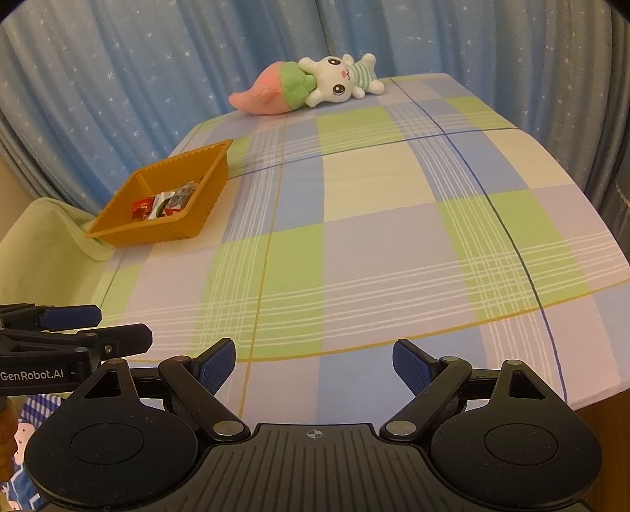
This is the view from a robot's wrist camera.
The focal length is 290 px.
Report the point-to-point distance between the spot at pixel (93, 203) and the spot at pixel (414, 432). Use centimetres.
154.4
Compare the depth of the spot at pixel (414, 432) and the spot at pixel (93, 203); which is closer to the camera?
spot at pixel (414, 432)
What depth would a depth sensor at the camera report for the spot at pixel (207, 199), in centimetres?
43.8
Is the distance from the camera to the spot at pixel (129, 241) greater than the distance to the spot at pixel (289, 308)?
Yes
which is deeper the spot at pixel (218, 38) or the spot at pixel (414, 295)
spot at pixel (218, 38)
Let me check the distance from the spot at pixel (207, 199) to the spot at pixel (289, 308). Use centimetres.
24.9
